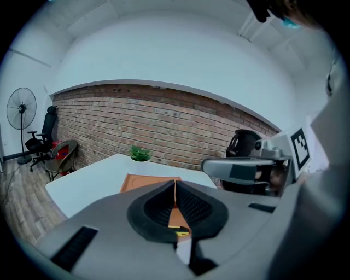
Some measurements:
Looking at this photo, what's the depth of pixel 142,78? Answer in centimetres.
Approximately 60.5 cm

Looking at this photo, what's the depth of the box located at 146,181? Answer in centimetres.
Approximately 31.2 cm

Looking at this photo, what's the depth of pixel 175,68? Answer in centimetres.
Approximately 60.6 cm

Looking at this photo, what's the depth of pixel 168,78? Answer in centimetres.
Approximately 61.3 cm

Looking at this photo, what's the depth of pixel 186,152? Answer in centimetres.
Approximately 81.3 cm

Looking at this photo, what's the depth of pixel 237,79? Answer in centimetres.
Approximately 62.5 cm

